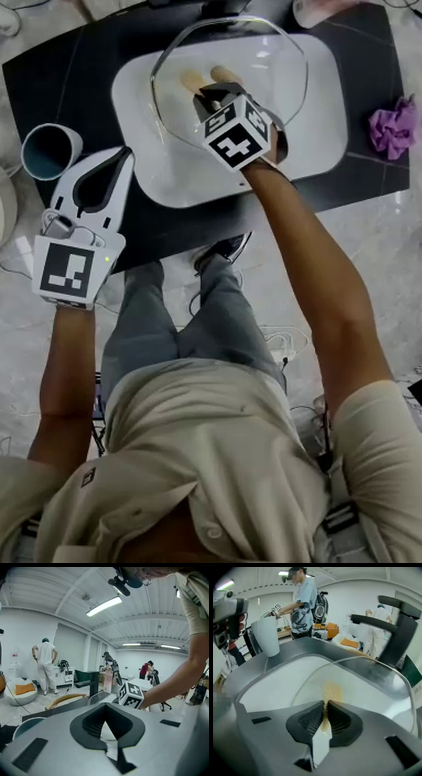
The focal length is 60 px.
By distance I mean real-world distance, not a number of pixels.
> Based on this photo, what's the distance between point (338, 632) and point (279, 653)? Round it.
292cm
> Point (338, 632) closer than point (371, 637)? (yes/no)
no
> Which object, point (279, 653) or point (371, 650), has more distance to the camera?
point (371, 650)
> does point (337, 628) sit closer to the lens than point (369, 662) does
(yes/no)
no
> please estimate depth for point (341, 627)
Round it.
215cm
